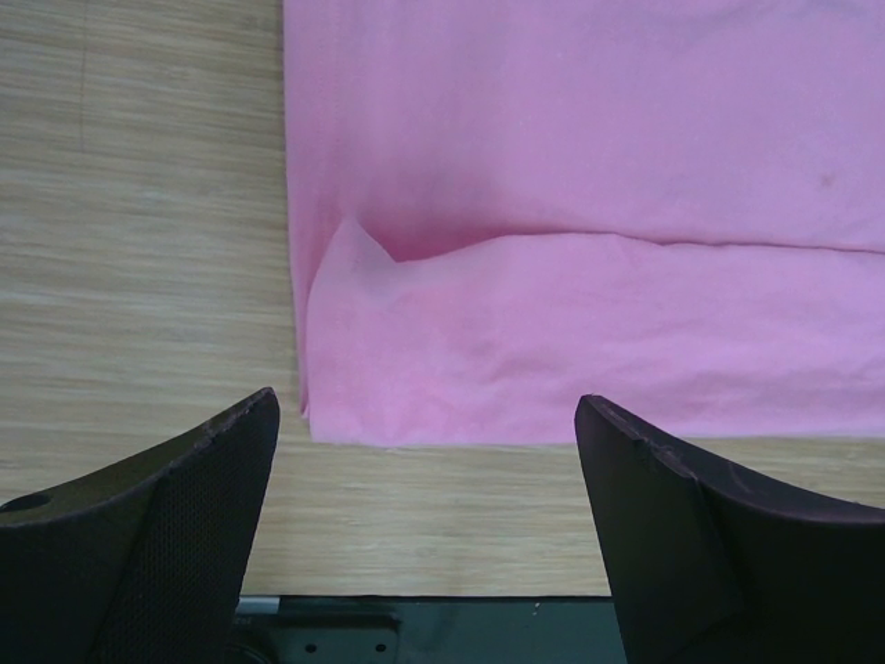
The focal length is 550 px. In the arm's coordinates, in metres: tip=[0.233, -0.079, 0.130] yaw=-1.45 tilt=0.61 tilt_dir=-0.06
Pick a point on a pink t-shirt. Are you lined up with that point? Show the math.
Pink t-shirt: pixel (581, 166)
Going straight down, the gripper lands at: (402, 304)
Error right in the picture ≈ 0.084 m
Error up in the picture ≈ 0.064 m
Picture right, in the arm's axes = (cos(yaw), sin(yaw)) = (cos(-1.45), sin(-1.45)) = (0.121, -0.993)
Picture up, in the arm's axes = (-sin(yaw), cos(yaw)) = (0.993, 0.121)
Move = error right * picture right + error up * picture up = 0.084 * (0.121, -0.993) + 0.064 * (0.993, 0.121) = (0.074, -0.076) m
New position = tip + move = (0.233, -0.079) + (0.074, -0.076) = (0.307, -0.155) m
Distance to move = sqrt(0.074^2 + (-0.076)^2) = 0.106 m
Lined up (within 0.02 m)? 0.106 >= 0.02, so no
